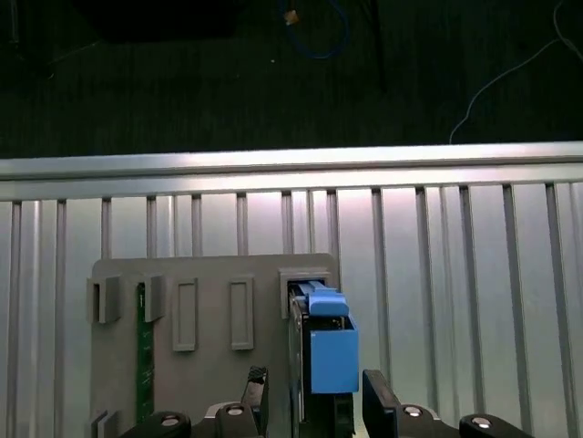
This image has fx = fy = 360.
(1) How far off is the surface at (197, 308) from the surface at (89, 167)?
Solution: 0.157 metres
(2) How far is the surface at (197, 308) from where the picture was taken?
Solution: 0.298 metres
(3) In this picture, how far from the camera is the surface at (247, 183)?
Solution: 0.316 metres
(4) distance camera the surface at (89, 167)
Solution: 0.315 metres
